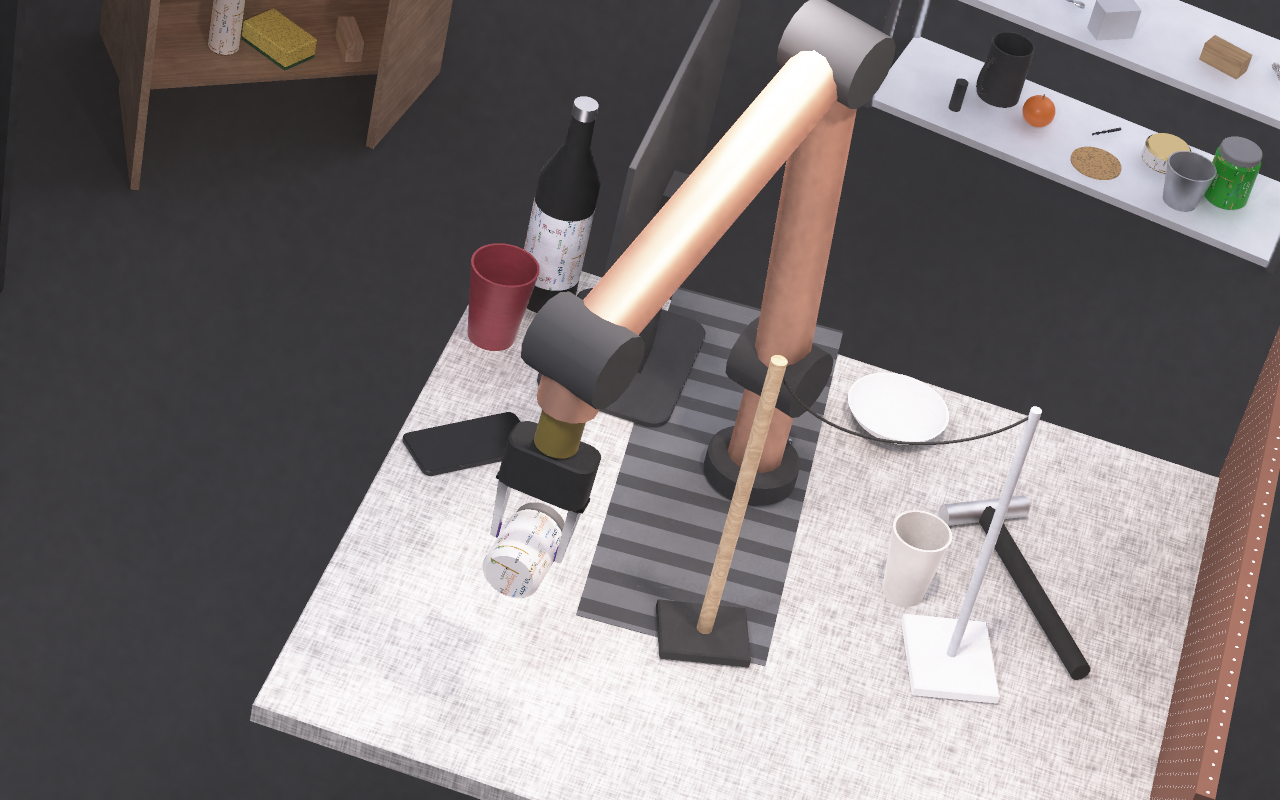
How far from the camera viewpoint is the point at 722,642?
3.745 metres

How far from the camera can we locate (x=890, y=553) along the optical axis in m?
3.838

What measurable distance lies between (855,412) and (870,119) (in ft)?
6.272

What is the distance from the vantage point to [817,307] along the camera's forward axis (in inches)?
149.11

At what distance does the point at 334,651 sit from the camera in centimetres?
364.3

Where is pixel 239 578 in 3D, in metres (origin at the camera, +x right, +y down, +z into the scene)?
(-0.575, 0.256, 4.757)

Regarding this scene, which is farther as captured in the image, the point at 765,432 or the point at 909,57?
the point at 909,57

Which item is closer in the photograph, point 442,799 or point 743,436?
point 743,436

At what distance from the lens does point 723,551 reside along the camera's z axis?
12.035 feet

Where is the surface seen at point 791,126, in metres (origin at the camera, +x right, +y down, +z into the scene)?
(0.158, -0.286, 3.460)

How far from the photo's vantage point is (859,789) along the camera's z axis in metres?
3.633

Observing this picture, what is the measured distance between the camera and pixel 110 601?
467.5 cm

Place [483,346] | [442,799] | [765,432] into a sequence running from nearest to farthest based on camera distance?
1. [765,432]
2. [483,346]
3. [442,799]

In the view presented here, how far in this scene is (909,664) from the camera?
3.784 metres

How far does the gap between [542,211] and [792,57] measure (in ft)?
2.100

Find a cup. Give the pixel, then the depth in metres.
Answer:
[499, 294], 4.010 metres

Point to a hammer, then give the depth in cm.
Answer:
(1021, 574), 391.7 cm

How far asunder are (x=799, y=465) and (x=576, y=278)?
39.1cm

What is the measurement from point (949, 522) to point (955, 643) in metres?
0.235
